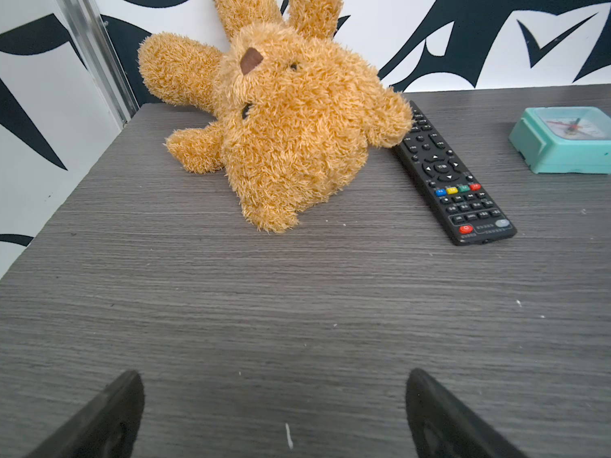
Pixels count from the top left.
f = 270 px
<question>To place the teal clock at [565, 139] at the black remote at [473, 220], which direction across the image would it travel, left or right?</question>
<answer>left</answer>
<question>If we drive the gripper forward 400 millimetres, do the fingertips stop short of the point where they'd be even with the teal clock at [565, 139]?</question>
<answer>Nope</answer>
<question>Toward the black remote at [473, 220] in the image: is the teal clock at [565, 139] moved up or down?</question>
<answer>down</answer>
